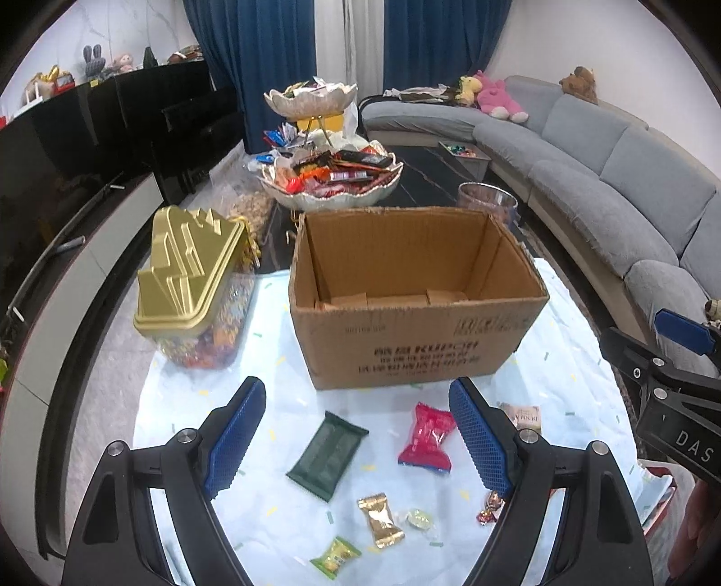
Where along the depth axis is the surface at (252,532), counting from the camera?
[A] 0.019 m
[B] 0.204 m
[C] 0.093 m
[D] 0.042 m
[B]
How far is the surface at (376,234) from where the picture was taken?
[A] 0.681 m
[B] 0.320 m
[B]
please estimate depth for the surface at (576,209)
[A] 0.757 m
[B] 1.408 m
[C] 2.621 m
[A]
